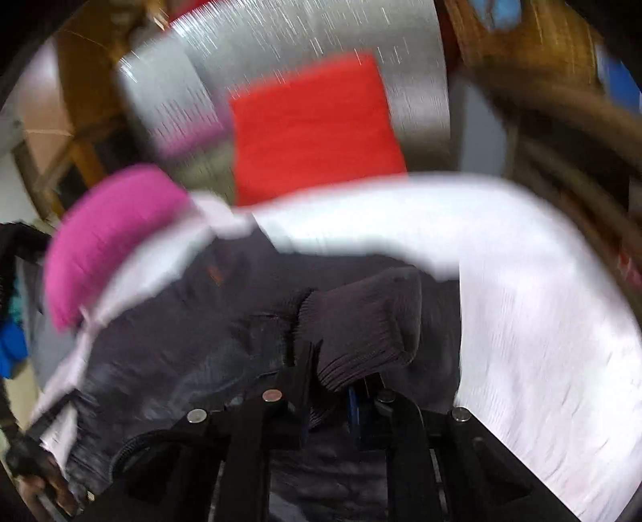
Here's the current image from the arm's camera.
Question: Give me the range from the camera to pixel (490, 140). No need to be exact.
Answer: 58 cm

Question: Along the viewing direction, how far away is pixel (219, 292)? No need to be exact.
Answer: 32 cm

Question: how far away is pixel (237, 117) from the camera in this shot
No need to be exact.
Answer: 54 cm

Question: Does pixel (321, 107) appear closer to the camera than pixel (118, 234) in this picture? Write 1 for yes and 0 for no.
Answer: 0

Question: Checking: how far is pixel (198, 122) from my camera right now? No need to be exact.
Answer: 59 cm

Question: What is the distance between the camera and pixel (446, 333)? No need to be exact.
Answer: 21 cm

